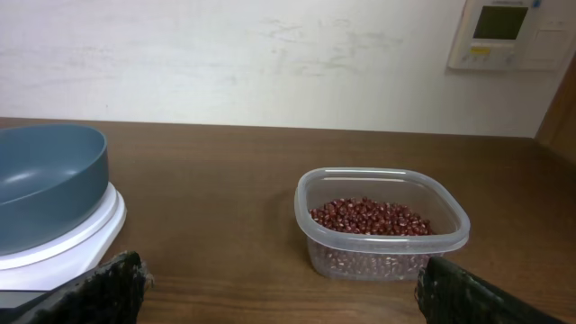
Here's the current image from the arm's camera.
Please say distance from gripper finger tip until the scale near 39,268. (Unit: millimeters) About 287 millimeters straight-line.
